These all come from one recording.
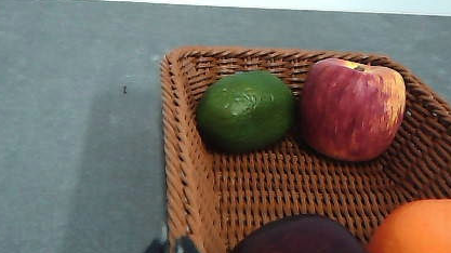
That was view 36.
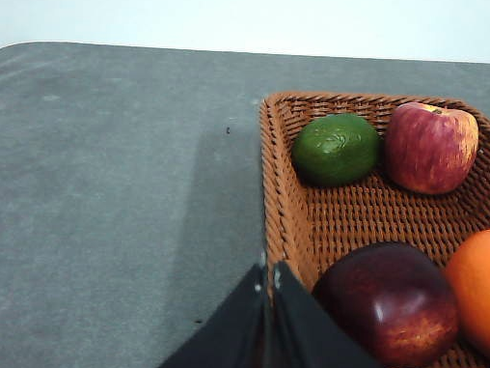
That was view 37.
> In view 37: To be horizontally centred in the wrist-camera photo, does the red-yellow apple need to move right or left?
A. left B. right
A
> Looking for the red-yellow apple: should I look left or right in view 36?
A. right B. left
A
